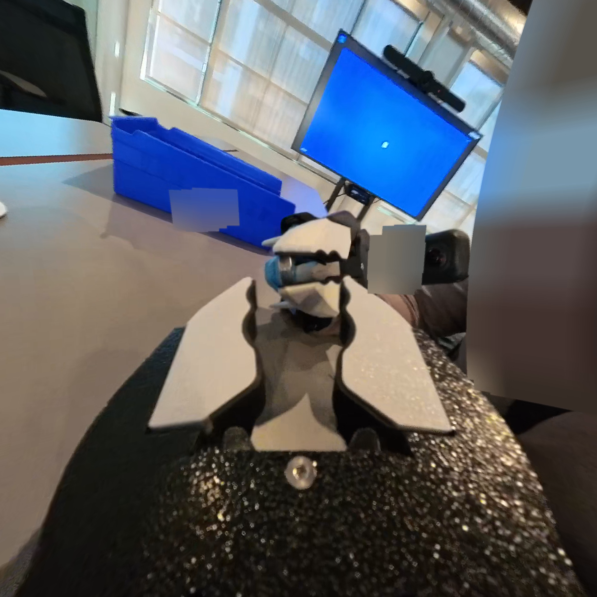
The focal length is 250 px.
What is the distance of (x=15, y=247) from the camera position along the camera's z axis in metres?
0.22

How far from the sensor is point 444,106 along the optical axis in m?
2.37

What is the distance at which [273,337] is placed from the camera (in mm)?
289

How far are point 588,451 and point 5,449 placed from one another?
389mm

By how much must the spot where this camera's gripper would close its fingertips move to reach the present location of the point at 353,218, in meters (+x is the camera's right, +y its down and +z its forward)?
(0.048, -0.061, 0.074)

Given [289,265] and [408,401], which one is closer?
[408,401]

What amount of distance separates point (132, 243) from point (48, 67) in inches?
58.98

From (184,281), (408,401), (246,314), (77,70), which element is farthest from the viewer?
(77,70)

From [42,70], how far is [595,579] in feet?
6.45

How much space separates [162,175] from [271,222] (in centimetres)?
17.9

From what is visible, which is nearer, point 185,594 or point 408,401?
point 185,594

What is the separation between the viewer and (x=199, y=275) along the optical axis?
0.32 m

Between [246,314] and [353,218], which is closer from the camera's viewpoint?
[246,314]

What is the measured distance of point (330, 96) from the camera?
7.596ft

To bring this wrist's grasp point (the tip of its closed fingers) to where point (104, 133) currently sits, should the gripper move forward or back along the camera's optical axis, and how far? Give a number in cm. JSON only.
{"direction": "forward", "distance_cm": 46.9}

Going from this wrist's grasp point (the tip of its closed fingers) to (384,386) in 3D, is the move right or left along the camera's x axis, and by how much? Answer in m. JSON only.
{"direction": "right", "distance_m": 0.024}

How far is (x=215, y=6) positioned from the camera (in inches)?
118.11

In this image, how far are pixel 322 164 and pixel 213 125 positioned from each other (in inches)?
78.69

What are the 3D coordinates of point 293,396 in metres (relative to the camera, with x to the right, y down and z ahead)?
(-0.005, 0.091, 0.234)

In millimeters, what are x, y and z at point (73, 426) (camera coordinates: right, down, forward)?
(-129, 74, 144)

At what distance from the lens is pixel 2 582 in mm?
97

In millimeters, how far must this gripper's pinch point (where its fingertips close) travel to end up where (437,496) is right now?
111

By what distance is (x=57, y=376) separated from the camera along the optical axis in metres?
0.16

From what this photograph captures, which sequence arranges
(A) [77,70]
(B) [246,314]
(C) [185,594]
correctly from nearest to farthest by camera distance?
(C) [185,594], (B) [246,314], (A) [77,70]

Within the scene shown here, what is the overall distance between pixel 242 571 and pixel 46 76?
1811 millimetres

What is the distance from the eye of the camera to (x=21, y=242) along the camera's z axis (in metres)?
0.23

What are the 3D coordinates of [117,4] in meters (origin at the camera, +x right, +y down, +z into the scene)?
(-2.015, -3.274, 2.786)
